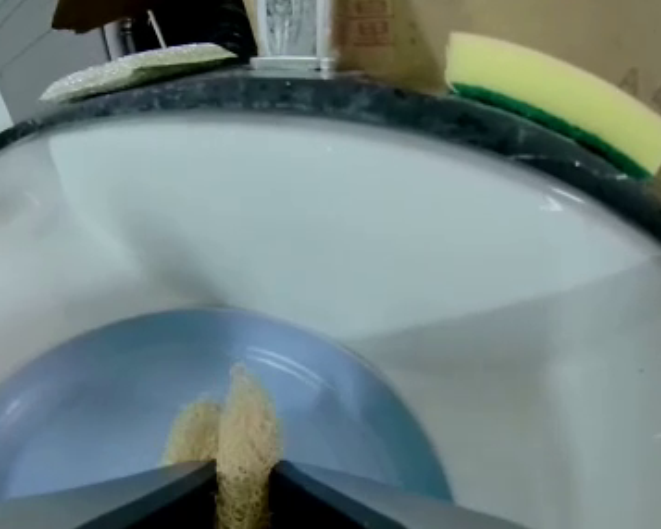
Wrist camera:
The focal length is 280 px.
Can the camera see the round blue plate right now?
Yes

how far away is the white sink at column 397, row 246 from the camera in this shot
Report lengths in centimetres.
From where the picture was taken, the white sink at column 397, row 246 is about 13.4 centimetres away.

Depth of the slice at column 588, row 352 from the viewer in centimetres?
I don't see the slice anywhere in the frame.

